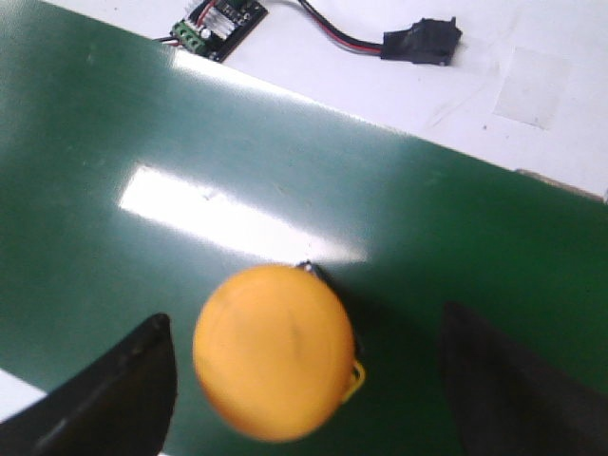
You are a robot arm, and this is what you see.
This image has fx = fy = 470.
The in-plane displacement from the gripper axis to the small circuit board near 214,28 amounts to 5 cm left and 8 cm up.
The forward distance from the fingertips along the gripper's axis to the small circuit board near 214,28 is 19 cm.
